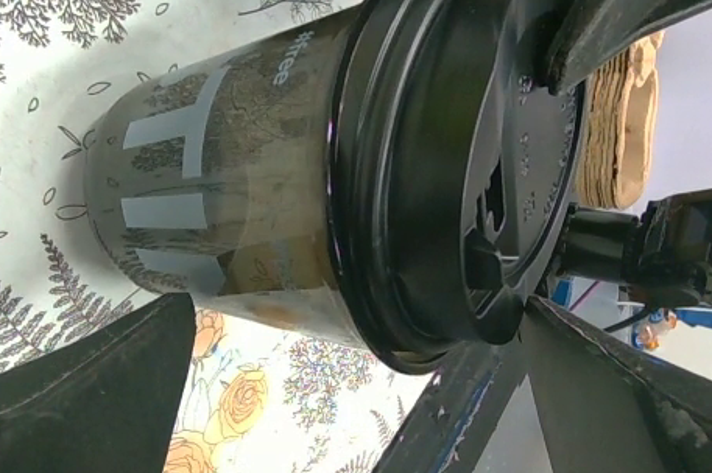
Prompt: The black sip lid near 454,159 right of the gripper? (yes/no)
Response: yes

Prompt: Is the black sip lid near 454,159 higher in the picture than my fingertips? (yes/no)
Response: yes

